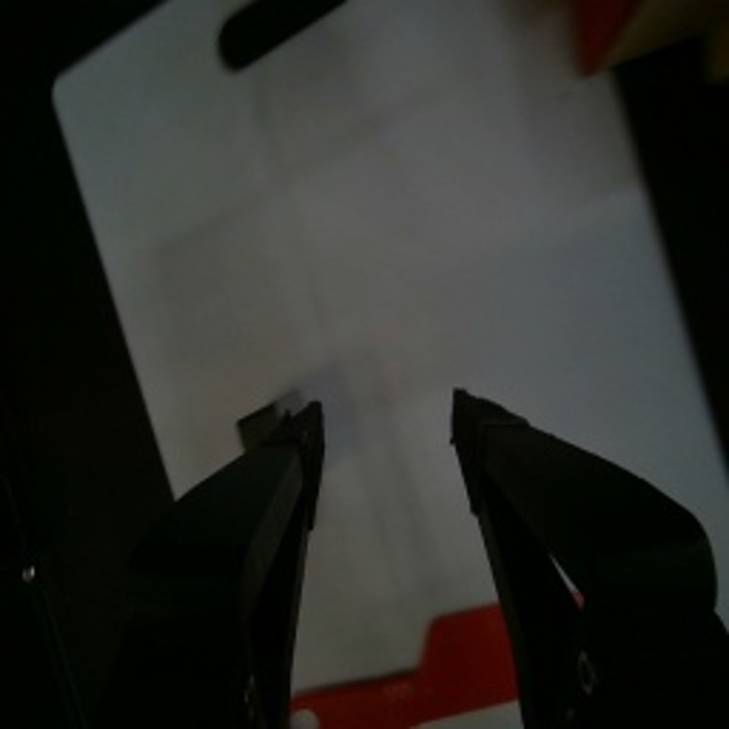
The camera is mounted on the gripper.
What depth would a depth sensor at the camera report for pixel x=138, y=61? Report lengths in metres.
Answer:
0.243 meters.
For the log: distance between pixel x=212, y=533 and pixel x=214, y=289? Report lengths in metres.
Answer:
0.182 meters.
Estimate the true distance between pixel x=488, y=274 and pixel x=551, y=155. Report lengths in metres.
Answer:
0.052 meters.
How far back from the lens is pixel x=212, y=533? Report lengths in metres.
Answer:
0.078 meters.
need distance pixel x=280, y=476 to pixel x=89, y=377
Report lengths in metres.
Answer:
0.215 meters.
How far off is pixel x=89, y=377 from whoever took this picture? Report lengths in metres.
Answer:
0.256 meters.
